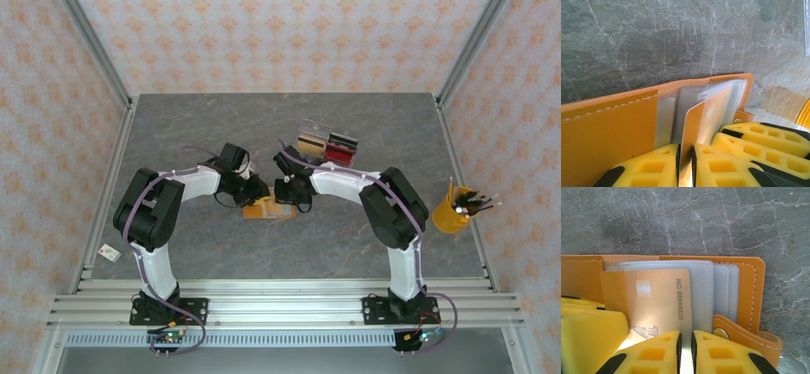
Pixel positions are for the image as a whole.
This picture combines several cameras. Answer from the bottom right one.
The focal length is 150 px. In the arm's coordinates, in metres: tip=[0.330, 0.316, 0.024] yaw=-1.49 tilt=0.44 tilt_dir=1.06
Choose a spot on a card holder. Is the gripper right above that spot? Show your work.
Card holder: at (751, 288)
Going straight down, the gripper lands at: (687, 336)
Error right in the image ≈ 0.034 m
Error up in the image ≈ 0.033 m
Image right, in the arm's axes = (cos(yaw), sin(yaw)) = (cos(-1.49), sin(-1.49)) = (0.081, -0.997)
Image up, in the arm's axes = (-sin(yaw), cos(yaw)) = (0.997, 0.081)
Move = error right × image right + error up × image up = 0.034 × (0.081, -0.997) + 0.033 × (0.997, 0.081) = (0.036, -0.031) m
Target = tip + move = (0.330, 0.316) + (0.036, -0.031) = (0.366, 0.285) m
Distance to move = √(0.036² + (-0.031)²) = 0.048 m
Lined up (within 0.02 m)? 0.048 ≥ 0.02, so no
